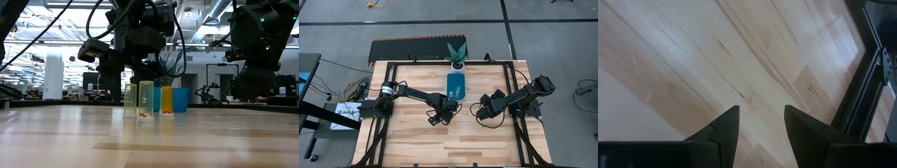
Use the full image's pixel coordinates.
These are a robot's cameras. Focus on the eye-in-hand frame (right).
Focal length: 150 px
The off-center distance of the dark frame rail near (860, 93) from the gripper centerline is 8 inches to the right.
